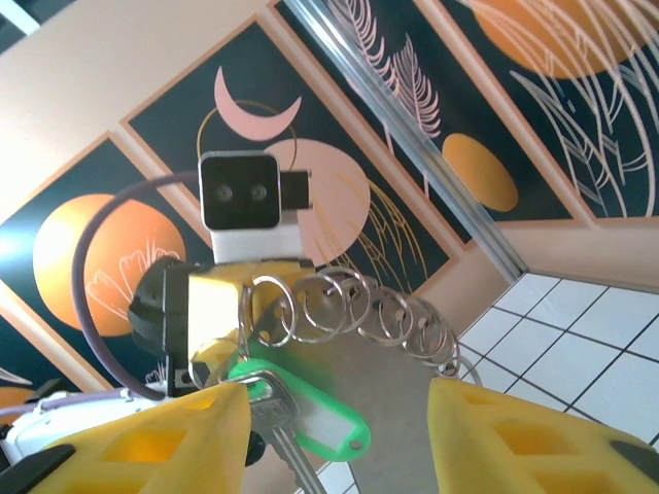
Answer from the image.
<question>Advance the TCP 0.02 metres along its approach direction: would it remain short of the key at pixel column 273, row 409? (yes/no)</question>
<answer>Yes.</answer>
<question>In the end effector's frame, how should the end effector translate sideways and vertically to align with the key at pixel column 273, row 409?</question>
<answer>2.2 centimetres to the left, 4.0 centimetres down.</answer>
